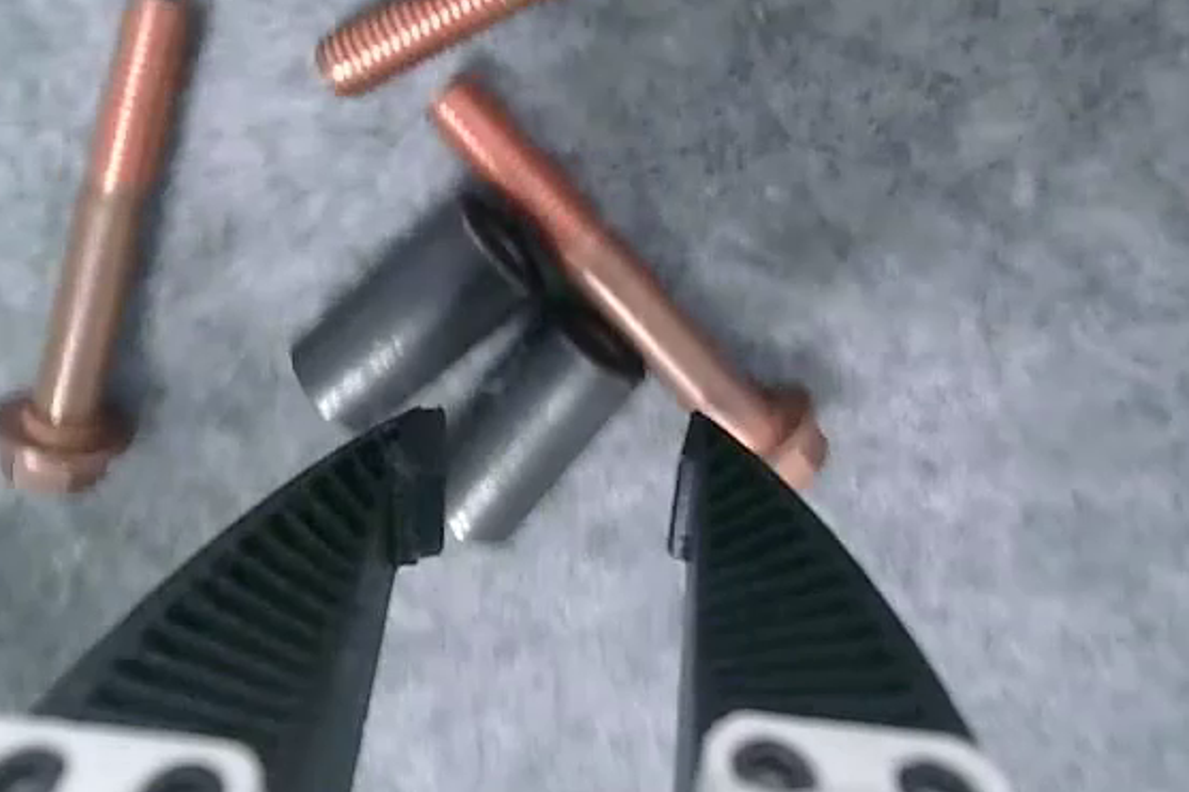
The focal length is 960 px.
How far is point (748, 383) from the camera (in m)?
0.14
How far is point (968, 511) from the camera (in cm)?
15.3
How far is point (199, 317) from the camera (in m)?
0.15
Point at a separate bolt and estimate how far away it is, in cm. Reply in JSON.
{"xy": [97, 242], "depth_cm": 13.6}
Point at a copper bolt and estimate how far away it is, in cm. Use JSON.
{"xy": [622, 287], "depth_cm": 13.3}
